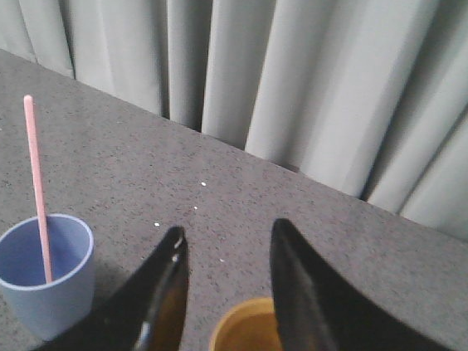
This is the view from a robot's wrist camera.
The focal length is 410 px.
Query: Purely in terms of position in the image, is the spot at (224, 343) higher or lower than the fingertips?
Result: lower
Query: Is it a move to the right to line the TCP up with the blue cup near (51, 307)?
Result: no
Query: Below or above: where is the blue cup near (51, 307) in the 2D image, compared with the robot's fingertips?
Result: below
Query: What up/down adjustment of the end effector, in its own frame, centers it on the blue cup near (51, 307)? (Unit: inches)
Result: down: 6.5 in
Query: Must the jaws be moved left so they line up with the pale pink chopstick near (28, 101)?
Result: yes
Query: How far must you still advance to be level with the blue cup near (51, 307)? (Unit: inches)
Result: 6.3 in
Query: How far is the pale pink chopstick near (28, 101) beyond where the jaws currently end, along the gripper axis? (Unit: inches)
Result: 8.6 in
